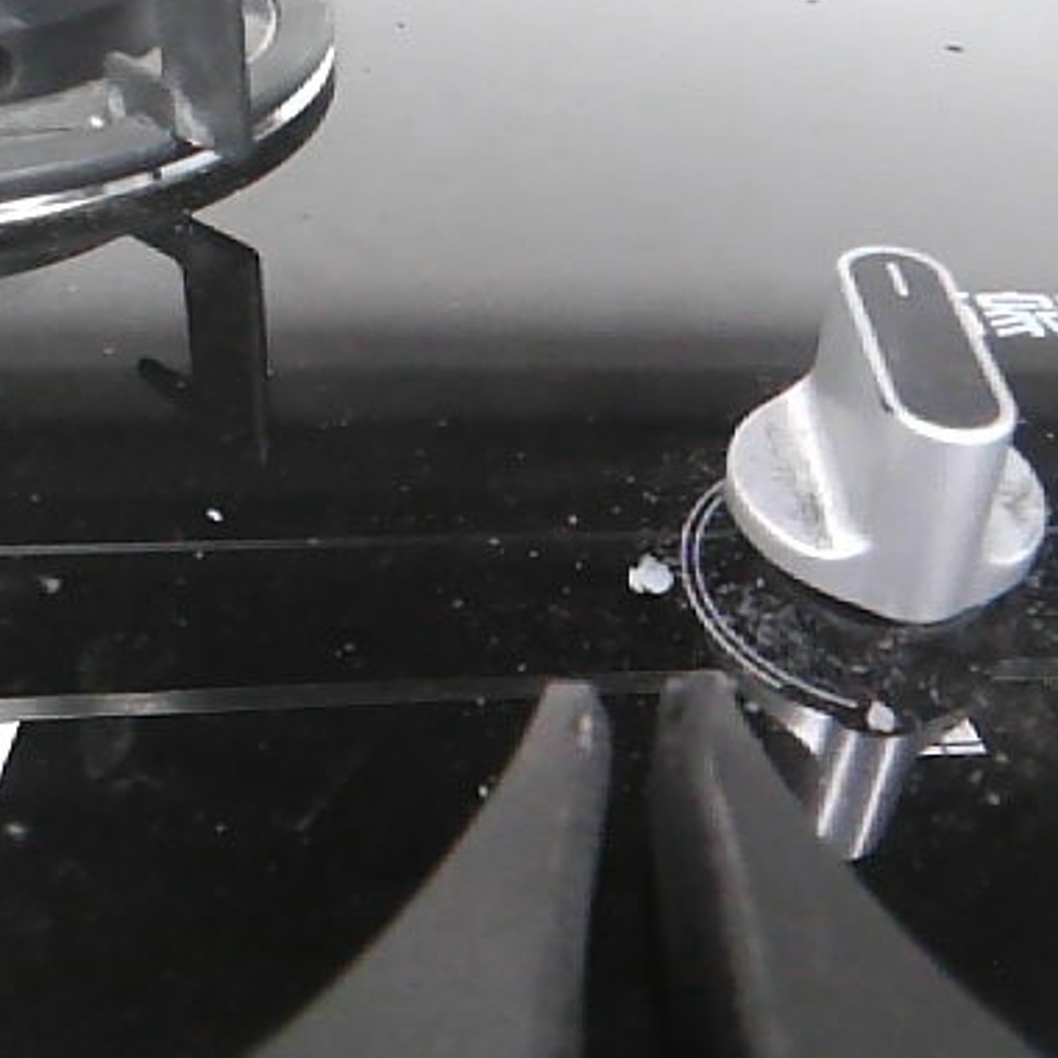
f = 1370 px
would the silver knob seen at (881, 483) be more than 0.06 m across
(Y/N)
N
